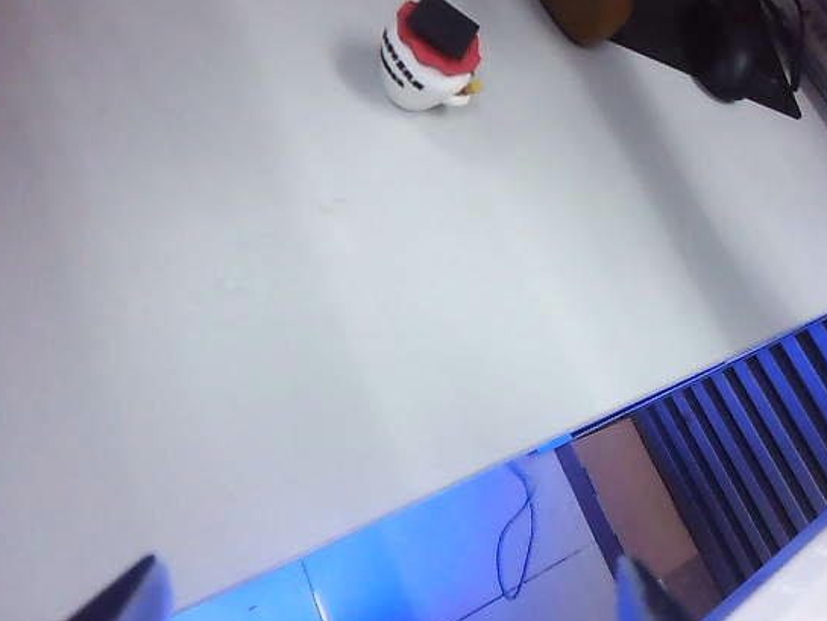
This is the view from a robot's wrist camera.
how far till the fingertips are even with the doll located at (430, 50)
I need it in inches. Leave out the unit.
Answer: 12.5
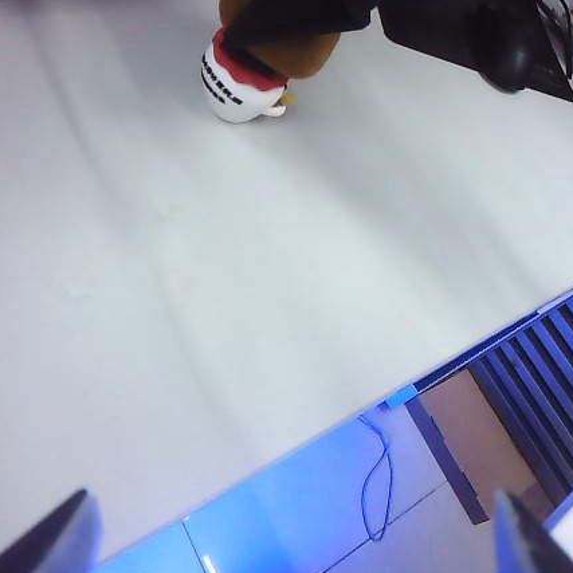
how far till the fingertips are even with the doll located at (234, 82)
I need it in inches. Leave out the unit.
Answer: 12.1
